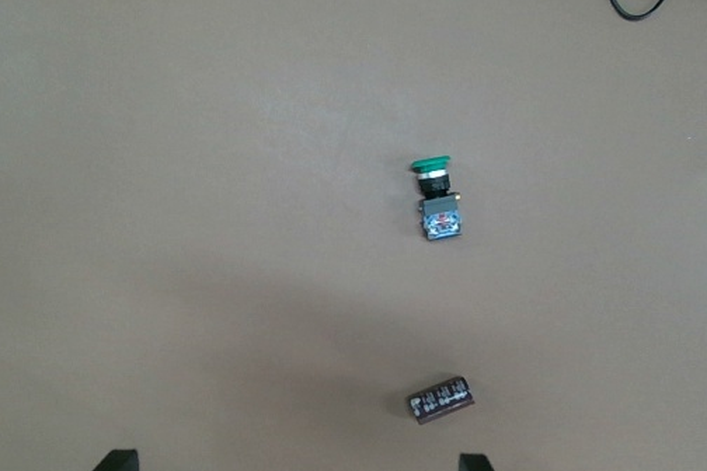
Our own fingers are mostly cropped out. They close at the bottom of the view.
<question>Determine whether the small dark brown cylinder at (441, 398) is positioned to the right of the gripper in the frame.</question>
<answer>Yes</answer>
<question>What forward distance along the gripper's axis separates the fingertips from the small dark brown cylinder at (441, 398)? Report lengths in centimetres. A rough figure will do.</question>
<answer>38 centimetres.</answer>
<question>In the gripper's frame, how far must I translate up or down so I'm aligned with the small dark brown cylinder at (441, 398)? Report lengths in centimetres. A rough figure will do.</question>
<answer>12 centimetres down.</answer>
